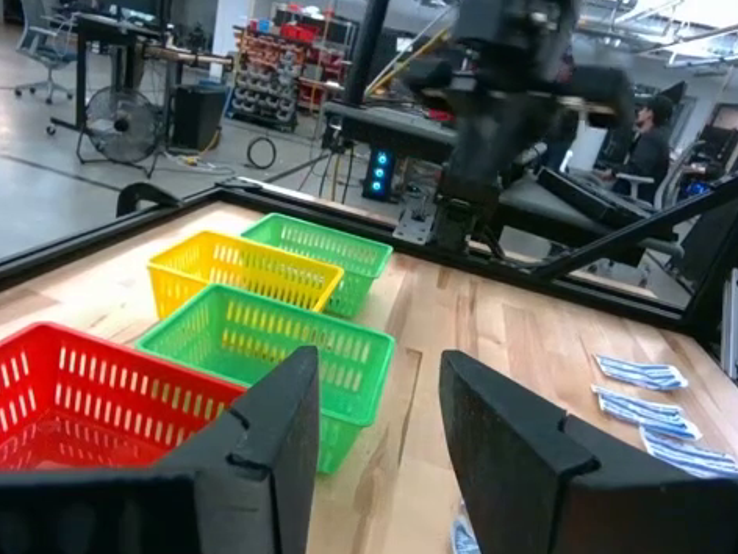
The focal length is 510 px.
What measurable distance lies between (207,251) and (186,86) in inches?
129.90

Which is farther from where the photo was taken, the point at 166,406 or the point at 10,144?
the point at 10,144

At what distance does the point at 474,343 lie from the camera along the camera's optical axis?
558 millimetres

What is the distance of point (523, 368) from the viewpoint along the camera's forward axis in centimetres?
53.2

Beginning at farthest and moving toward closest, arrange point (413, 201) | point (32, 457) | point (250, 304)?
point (413, 201)
point (250, 304)
point (32, 457)

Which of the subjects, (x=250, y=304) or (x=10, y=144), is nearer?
(x=250, y=304)

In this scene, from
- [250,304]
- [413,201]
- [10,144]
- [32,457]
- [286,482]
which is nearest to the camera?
[286,482]

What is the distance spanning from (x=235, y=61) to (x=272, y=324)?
3923 mm

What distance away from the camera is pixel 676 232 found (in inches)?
32.07

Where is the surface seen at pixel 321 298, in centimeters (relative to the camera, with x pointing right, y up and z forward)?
(-4.4, -1.9, 45.6)

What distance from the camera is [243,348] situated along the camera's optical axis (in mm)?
419

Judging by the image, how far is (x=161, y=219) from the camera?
66.1 centimetres

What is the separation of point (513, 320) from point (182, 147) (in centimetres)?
339.2

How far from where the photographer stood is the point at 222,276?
1.704 ft

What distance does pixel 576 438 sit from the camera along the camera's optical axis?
0.228ft

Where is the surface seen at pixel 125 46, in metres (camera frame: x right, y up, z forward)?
(-1.529, 1.448, 3.085)

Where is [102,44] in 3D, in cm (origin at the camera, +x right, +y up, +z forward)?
(-172.3, 149.9, 315.8)

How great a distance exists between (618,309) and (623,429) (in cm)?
30.7

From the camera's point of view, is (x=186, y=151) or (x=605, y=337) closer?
(x=605, y=337)

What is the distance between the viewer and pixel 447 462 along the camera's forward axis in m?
0.375

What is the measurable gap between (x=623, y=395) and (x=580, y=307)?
21.9 cm

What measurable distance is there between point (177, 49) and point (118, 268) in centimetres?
329.2

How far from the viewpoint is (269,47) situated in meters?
3.829
